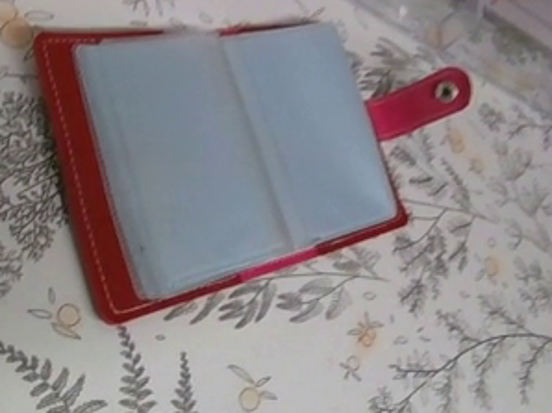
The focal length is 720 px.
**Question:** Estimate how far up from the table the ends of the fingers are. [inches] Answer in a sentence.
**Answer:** The tool tip's height over the table is 5.8 inches.

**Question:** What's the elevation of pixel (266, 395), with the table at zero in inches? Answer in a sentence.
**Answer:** Pixel (266, 395) is 0.0 inches above the table.

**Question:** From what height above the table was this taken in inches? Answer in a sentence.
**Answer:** The camera is 9.0 inches above the table.

